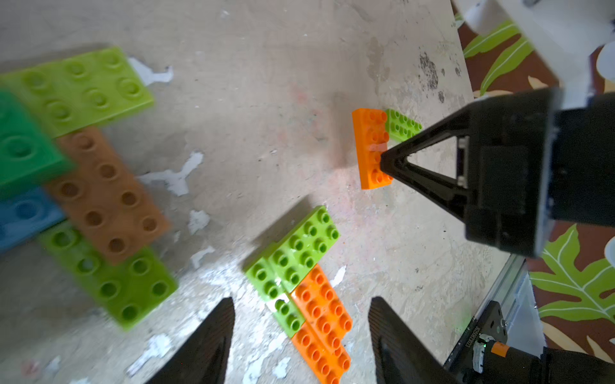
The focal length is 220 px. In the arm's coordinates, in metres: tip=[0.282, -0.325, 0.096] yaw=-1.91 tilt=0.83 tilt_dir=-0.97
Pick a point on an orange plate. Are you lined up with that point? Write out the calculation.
Orange plate: pixel (105, 202)
Where the gripper would land if lowered straight down: (250, 278)
Offset right in the picture ~ -0.082 m
Offset up in the picture ~ 0.046 m
Picture right, in the arm's axes = (cos(yaw), sin(yaw)) = (cos(-1.91), sin(-1.91)) = (-0.333, -0.943)
Picture up, in the arm's axes = (-sin(yaw), cos(yaw)) = (0.943, -0.333)
Move = offset right * picture right + offset up * picture up = -0.082 * (-0.333, -0.943) + 0.046 * (0.943, -0.333) = (0.071, 0.062) m
New position = tip + move = (0.282, -0.325) + (0.071, 0.062) = (0.353, -0.263) m
Distance to move = sqrt(0.071**2 + 0.062**2) = 0.094 m
Lined up (within 0.02 m)? 0.094 >= 0.02, so no
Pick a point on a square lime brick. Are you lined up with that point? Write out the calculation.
Square lime brick: pixel (86, 90)
Where the gripper would land if lowered straight down: (250, 278)
Offset right in the picture ~ -0.096 m
Offset up in the picture ~ 0.100 m
Picture right, in the arm's axes = (cos(yaw), sin(yaw)) = (cos(-1.91), sin(-1.91)) = (-0.333, -0.943)
Picture up, in the arm's axes = (-sin(yaw), cos(yaw)) = (0.943, -0.333)
Move = offset right * picture right + offset up * picture up = -0.096 * (-0.333, -0.943) + 0.100 * (0.943, -0.333) = (0.126, 0.057) m
New position = tip + move = (0.282, -0.325) + (0.126, 0.057) = (0.408, -0.268) m
Distance to move = sqrt(0.126**2 + 0.057**2) = 0.138 m
Lined up (within 0.02 m)? 0.138 >= 0.02, so no
